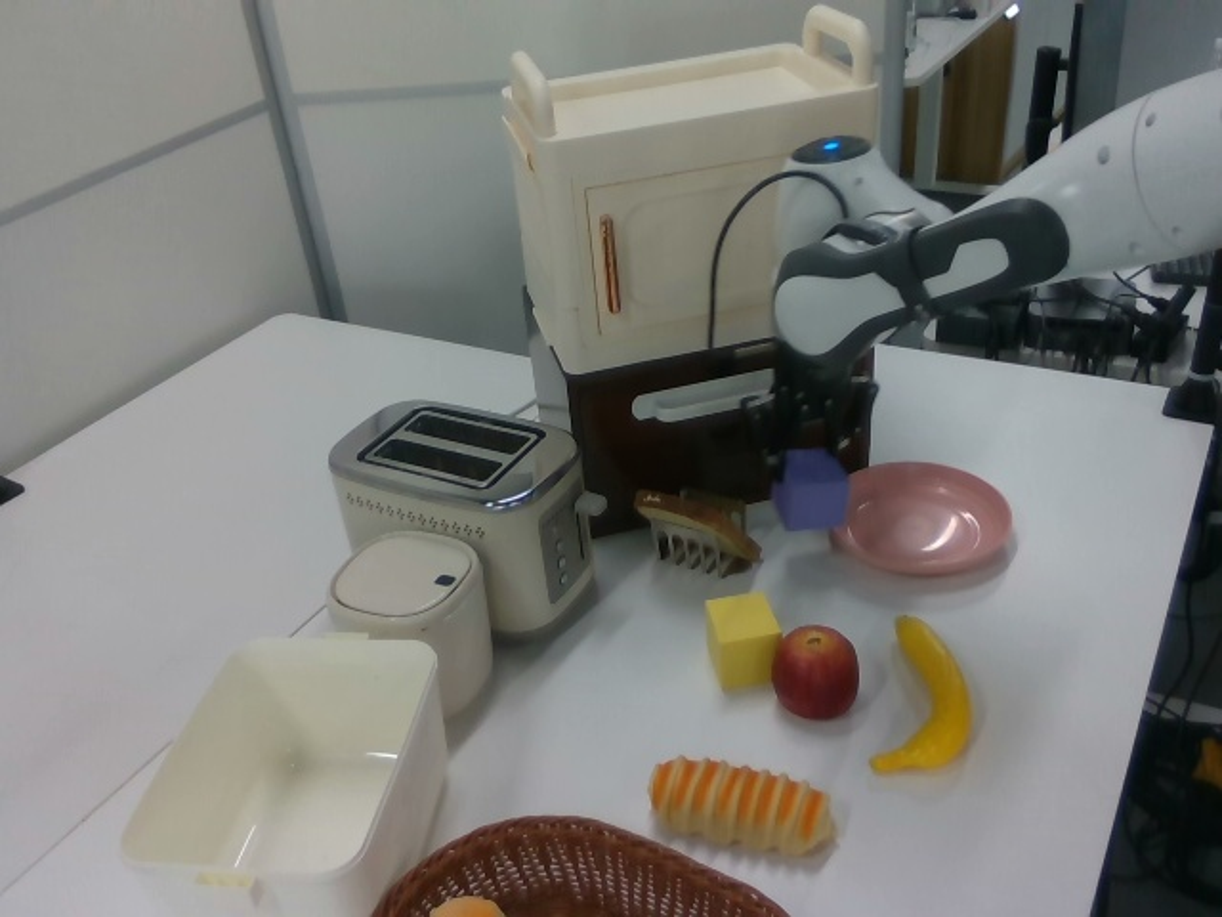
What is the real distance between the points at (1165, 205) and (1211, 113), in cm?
5.8
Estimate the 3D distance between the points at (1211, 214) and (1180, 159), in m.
0.039
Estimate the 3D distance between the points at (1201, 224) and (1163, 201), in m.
0.027
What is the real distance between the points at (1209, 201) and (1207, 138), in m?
0.038
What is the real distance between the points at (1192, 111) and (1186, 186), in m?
0.044
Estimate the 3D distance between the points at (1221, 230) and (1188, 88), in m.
0.089
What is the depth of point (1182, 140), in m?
0.704
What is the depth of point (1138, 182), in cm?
73.1
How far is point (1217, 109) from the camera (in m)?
0.690
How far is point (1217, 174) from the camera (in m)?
0.693
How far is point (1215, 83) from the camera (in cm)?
70.2
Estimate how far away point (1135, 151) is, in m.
0.731
